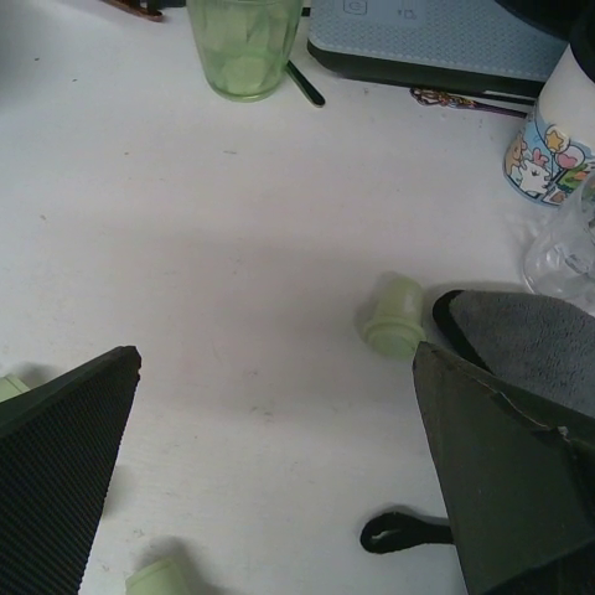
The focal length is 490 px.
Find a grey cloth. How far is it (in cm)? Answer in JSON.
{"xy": [541, 343], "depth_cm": 24.9}
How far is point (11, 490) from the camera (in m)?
0.08
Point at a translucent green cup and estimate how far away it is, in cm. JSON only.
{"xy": [243, 36], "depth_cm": 31.0}
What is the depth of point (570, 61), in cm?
27.3
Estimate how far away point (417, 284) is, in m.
0.29
